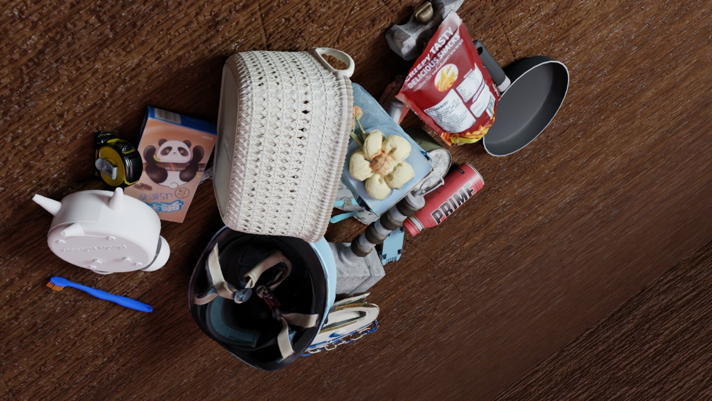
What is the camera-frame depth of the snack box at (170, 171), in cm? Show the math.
Edge pixels: (190, 116), (161, 219)
Real span across the line of sight ≈ 13.9 cm
Span in the image = √((190 − 161)² + (219 − 116)²) = 107 px
Focal length ≈ 510 px
Depth = focal length × real span ÷ span in the image = 510 × 13.9 ÷ 107 = 66.3 cm
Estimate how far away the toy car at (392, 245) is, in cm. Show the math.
Edge pixels: (401, 225), (382, 264)
Real span across the line of sight ≈ 9.1 cm
Span in the image = √((401 − 382)² + (264 − 225)²) = 43 px
Depth = focal length × real span ÷ span in the image = 510 × 9.1 ÷ 43 = 107.9 cm
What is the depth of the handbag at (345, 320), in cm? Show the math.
Edge pixels: (301, 355), (378, 324)
Real span across the line of sight ≈ 16.9 cm
Span in the image = √((378 − 301)² + (355 − 324)²) = 83 px
Depth = focal length × real span ÷ span in the image = 510 × 16.9 ÷ 83 = 103.8 cm
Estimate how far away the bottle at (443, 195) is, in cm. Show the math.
Edge pixels: (406, 230), (477, 170)
Real span across the line of sight ≈ 18.4 cm
Span in the image = √((477 − 406)² + (230 − 170)²) = 93 px
Depth = focal length × real span ÷ span in the image = 510 × 18.4 ÷ 93 = 100.9 cm
